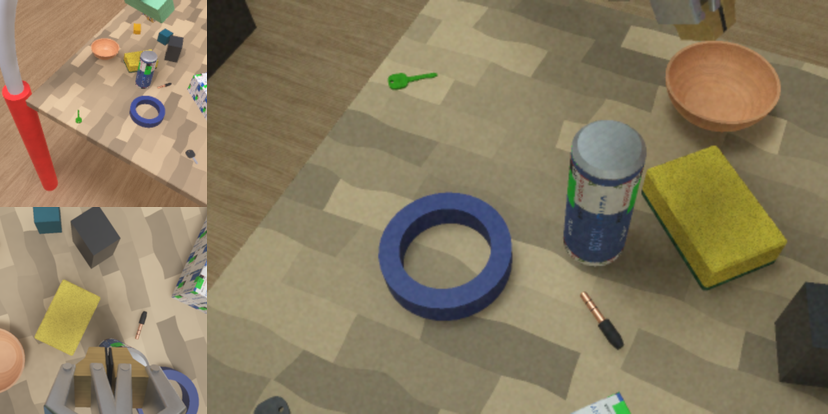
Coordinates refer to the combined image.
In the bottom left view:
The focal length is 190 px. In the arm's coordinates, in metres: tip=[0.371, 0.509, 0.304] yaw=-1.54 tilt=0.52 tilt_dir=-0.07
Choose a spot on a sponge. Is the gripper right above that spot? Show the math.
Sponge: pixel (67, 317)
Spot straight below the gripper: (90, 335)
Error right in the picture ≈ -0.040 m
Error up in the picture ≈ 0.032 m
Picture right, in the arm's axes = (cos(yaw), sin(yaw)) = (cos(-1.54), sin(-1.54)) = (0.031, -1.000)
Picture up, in the arm's axes = (-sin(yaw), cos(yaw)) = (1.000, 0.031)
Move = error right * picture right + error up * picture up = -0.040 * (0.031, -1.000) + 0.032 * (1.000, 0.031) = (0.031, 0.041) m
Goal = tip + move = (0.371, 0.509) + (0.031, 0.041) = (0.402, 0.550) m
Length of the move = sqrt(0.031^2 + 0.041^2) = 0.051 m
Lined up (within 0.02 m)? 0.051 >= 0.02, so no
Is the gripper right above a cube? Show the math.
Cube: pixel (47, 215)
Spot straight below the gripper: (90, 335)
Error right in the picture ≈ -0.075 m
Error up in the picture ≈ 0.200 m
Picture right, in the arm's axes = (cos(yaw), sin(yaw)) = (cos(-1.54), sin(-1.54)) = (0.031, -1.000)
Picture up, in the arm's axes = (-sin(yaw), cos(yaw)) = (1.000, 0.031)
Move = error right * picture right + error up * picture up = -0.075 * (0.031, -1.000) + 0.200 * (1.000, 0.031) = (0.198, 0.081) m
Goal = tip + move = (0.371, 0.509) + (0.198, 0.081) = (0.569, 0.590) m
Length of the move = sqrt(0.198^2 + 0.081^2) = 0.214 m
Lined up (within 0.02 m)? 0.214 >= 0.02, so no
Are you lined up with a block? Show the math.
Block: pixel (94, 236)
Spot straight below the gripper: (90, 335)
Error right in the picture ≈ 0.001 m
Error up in the picture ≈ 0.154 m
Picture right, in the arm's axes = (cos(yaw), sin(yaw)) = (cos(-1.54), sin(-1.54)) = (0.031, -1.000)
Picture up, in the arm's axes = (-sin(yaw), cos(yaw)) = (1.000, 0.031)
Move = error right * picture right + error up * picture up = 0.001 * (0.031, -1.000) + 0.154 * (1.000, 0.031) = (0.154, 0.004) m
Goal = tip + move = (0.371, 0.509) + (0.154, 0.004) = (0.525, 0.513) m
Length of the move = sqrt(0.154^2 + 0.004^2) = 0.154 m
Lined up (within 0.02 m)? 0.154 >= 0.02, so no
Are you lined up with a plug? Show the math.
Plug: pixel (141, 323)
Spot straight below the gripper: (90, 335)
Error right in the picture ≈ 0.093 m
Error up in the picture ≈ 0.024 m
Picture right, in the arm's axes = (cos(yaw), sin(yaw)) = (cos(-1.54), sin(-1.54)) = (0.031, -1.000)
Picture up, in the arm's axes = (-sin(yaw), cos(yaw)) = (1.000, 0.031)
Move = error right * picture right + error up * picture up = 0.093 * (0.031, -1.000) + 0.024 * (1.000, 0.031) = (0.027, -0.092) m
Goal = tip + move = (0.371, 0.509) + (0.027, -0.092) = (0.398, 0.417) m
Length of the move = sqrt(0.027^2 + (-0.092)^2) = 0.096 m
Lined up (within 0.02 m)? 0.096 >= 0.02, so no
